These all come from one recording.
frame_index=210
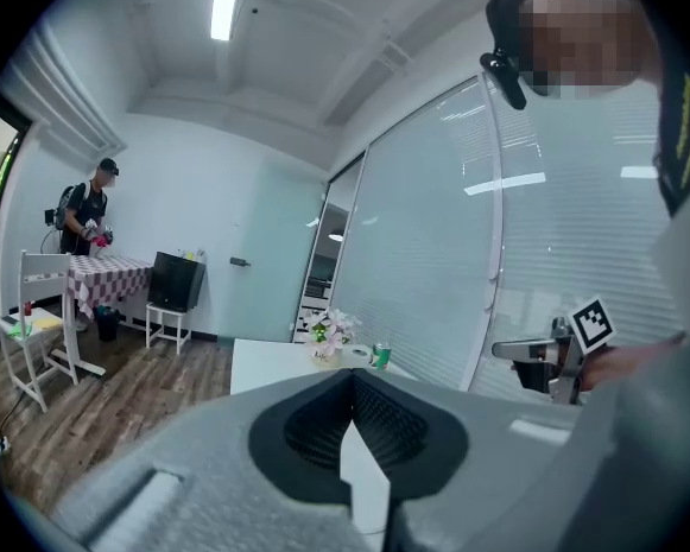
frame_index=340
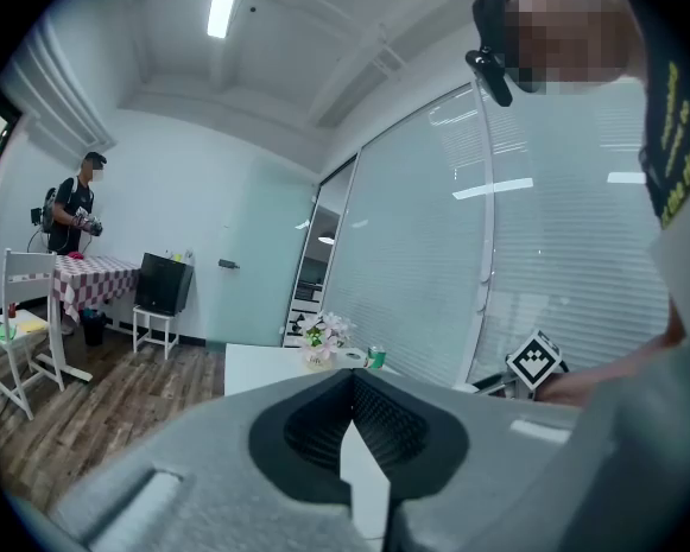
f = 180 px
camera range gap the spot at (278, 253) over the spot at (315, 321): 1.63 meters.
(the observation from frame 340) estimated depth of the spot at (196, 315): 1.72 meters.
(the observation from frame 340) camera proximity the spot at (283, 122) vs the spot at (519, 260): The spot at (519, 260).
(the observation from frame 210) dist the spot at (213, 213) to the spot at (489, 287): 2.51 meters.
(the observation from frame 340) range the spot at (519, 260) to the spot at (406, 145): 1.03 meters.
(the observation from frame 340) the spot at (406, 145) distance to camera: 1.02 meters.
